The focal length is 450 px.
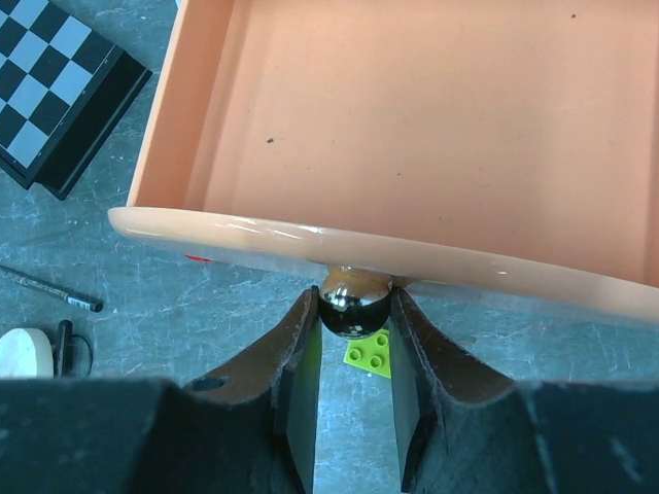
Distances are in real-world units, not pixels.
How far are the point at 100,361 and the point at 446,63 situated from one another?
39.1 cm

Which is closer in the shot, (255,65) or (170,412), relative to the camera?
(170,412)

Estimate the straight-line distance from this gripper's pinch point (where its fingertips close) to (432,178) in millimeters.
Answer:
53

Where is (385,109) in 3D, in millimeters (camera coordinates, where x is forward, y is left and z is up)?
(172, -22, 54)

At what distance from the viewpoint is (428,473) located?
0.066 m

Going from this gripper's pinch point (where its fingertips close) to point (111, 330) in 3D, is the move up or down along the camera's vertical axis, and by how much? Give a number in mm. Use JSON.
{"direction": "down", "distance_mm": 59}

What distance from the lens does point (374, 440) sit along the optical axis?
32.6 centimetres

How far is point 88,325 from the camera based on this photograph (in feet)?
1.394

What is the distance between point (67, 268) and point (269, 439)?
0.456 meters

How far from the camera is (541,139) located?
154 mm

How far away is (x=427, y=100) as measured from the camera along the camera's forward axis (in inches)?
6.61

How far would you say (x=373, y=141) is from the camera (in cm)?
17.1

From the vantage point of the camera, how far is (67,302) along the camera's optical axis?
0.437m

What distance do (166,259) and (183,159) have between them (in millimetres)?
245

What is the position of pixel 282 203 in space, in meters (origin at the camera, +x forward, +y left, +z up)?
(0.178, 0.018, 0.017)

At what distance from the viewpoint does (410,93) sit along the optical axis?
170 mm

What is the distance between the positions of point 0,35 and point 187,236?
51.6cm

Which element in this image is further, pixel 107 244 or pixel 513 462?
pixel 107 244

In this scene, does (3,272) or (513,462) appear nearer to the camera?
(513,462)

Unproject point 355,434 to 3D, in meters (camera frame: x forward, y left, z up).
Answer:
(0.331, -0.020, -0.140)

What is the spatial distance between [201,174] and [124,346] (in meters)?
0.280

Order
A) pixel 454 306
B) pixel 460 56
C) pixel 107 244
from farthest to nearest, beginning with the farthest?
1. pixel 107 244
2. pixel 454 306
3. pixel 460 56

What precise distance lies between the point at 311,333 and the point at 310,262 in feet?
0.059

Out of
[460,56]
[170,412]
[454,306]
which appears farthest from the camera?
[454,306]

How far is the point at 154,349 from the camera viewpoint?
39.8 centimetres

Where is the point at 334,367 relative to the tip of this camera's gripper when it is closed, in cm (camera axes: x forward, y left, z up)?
(19.6, 0.5, -7.6)

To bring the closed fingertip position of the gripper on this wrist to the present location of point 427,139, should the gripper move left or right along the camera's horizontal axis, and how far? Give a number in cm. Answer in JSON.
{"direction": "right", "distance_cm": 2.8}
